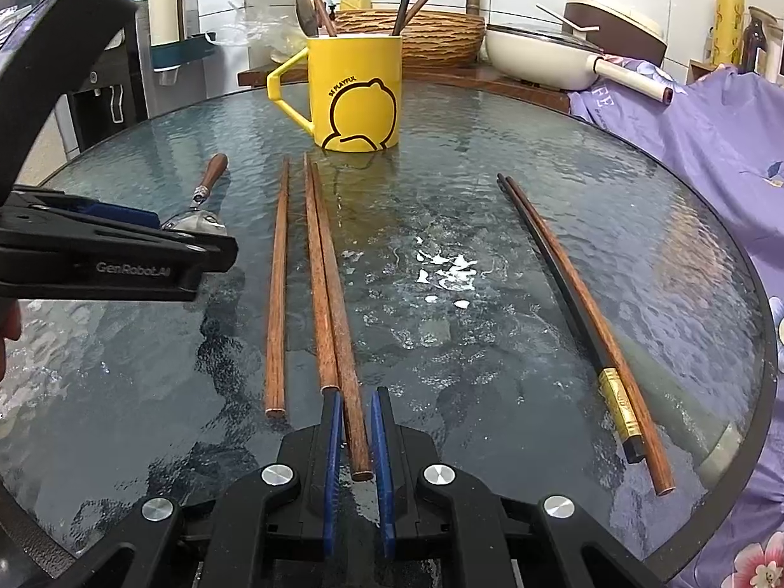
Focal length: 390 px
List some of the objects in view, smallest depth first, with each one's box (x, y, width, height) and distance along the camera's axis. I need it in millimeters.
1. brown wooden chopstick: [309, 163, 64, 318]; 112 mm
2. brown wooden chopstick: [499, 175, 176, 321]; 123 mm
3. brown wooden chopstick: [265, 156, 26, 262]; 132 mm
4. brown wooden chopstick: [304, 153, 35, 237]; 146 mm
5. yellow mug: [267, 34, 135, 119]; 288 mm
6. white frying pan: [486, 25, 187, 80]; 617 mm
7. wicker basket: [336, 10, 149, 57]; 723 mm

